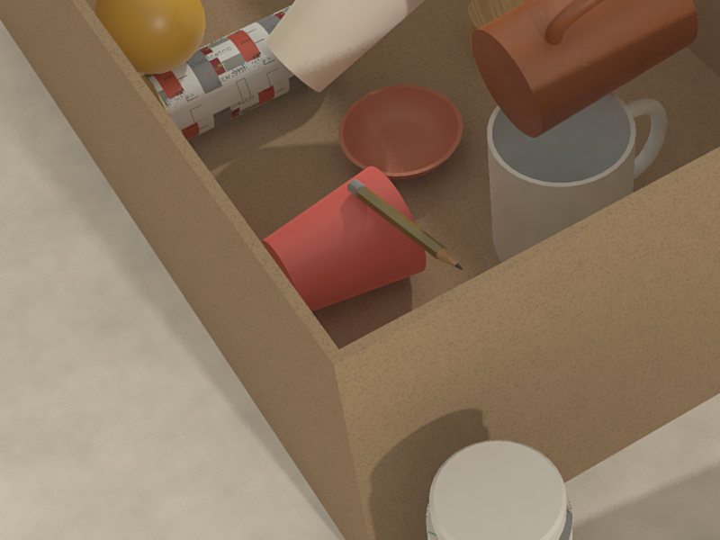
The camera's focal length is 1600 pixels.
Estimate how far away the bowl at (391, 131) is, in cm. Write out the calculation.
True span ≈ 8.3 cm
Edges: (338, 131), (462, 131)
Span in the image = 462 − 338 = 124 px
Depth = focal length × true span / span in the image = 1600 × 8.3 / 124 = 107.1 cm
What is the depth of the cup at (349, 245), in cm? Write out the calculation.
True span ≈ 6.3 cm
Edges: (319, 202), (378, 287)
Span in the image = √((378 − 319)² + (287 − 202)²) = 103 px
Depth = focal length × true span / span in the image = 1600 × 6.3 / 103 = 97.9 cm
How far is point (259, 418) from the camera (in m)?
0.97
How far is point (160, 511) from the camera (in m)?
0.94
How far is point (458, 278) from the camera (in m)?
1.02
